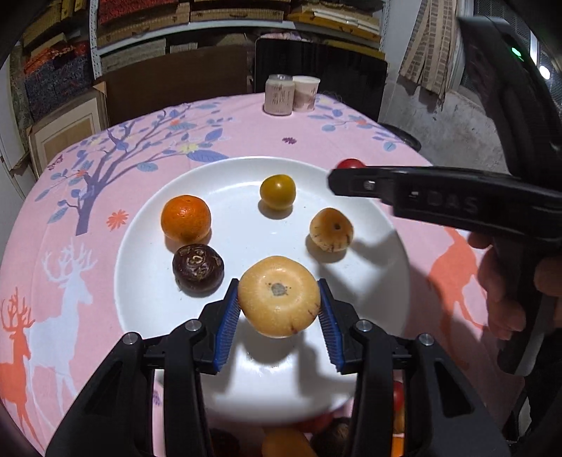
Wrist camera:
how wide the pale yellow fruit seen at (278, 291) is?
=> Approximately 39 millimeters.
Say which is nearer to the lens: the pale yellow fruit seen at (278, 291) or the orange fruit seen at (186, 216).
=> The pale yellow fruit.
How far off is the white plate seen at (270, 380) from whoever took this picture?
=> Approximately 128 millimeters.
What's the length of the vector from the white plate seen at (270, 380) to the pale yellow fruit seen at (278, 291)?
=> Approximately 83 millimeters.
